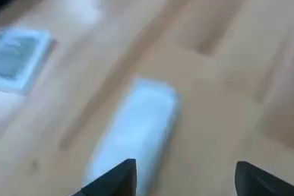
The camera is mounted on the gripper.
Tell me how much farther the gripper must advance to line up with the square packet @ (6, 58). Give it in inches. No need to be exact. 4
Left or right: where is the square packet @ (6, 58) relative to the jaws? left
